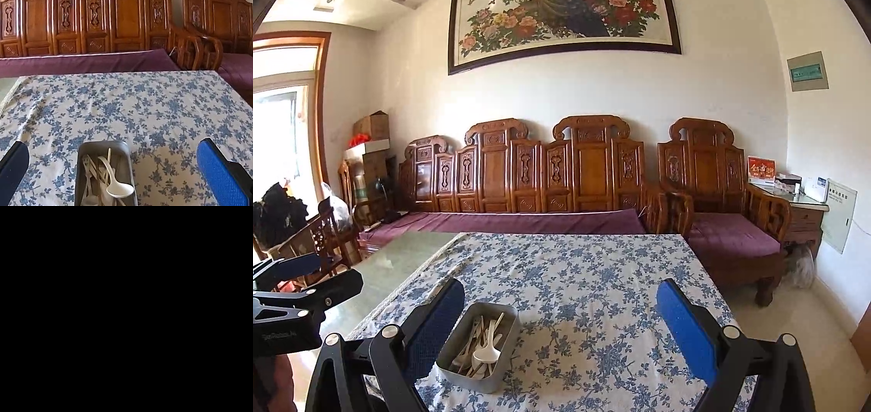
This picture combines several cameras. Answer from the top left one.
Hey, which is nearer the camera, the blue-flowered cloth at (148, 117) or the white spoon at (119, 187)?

The white spoon

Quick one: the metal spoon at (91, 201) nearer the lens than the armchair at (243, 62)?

Yes

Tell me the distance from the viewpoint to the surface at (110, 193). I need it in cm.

Approximately 40.5cm

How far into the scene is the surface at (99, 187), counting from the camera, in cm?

Approximately 43.9cm

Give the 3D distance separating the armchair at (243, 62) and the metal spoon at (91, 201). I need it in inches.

Approximately 57.5in

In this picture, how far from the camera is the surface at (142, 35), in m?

Approximately 1.534m

